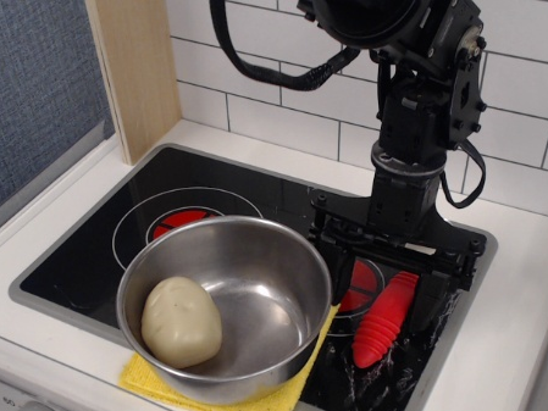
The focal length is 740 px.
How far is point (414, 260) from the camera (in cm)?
42.9
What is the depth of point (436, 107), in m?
0.36
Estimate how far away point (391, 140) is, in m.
0.38
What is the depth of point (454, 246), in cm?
41.1
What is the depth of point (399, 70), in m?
0.38
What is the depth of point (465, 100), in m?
0.37
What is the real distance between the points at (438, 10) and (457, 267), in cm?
15.5
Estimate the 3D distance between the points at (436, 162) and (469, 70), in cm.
5.5
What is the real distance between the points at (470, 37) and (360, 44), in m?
0.08
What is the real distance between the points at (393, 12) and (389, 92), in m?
0.10
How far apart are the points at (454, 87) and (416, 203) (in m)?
0.07
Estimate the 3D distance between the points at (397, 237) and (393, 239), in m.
0.003
